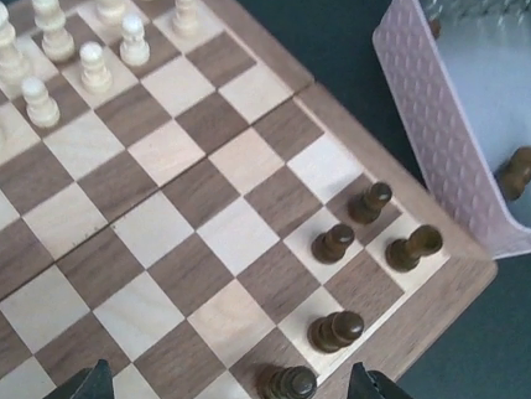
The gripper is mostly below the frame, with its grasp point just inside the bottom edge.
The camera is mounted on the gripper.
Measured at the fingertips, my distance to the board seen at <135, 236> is 5.9 in.
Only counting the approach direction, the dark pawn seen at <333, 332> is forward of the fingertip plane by 3.5 in.
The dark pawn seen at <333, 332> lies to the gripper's right.
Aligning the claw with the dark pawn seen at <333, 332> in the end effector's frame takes 1.6 in right and 2.1 in down.
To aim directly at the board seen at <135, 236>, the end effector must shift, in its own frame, down.
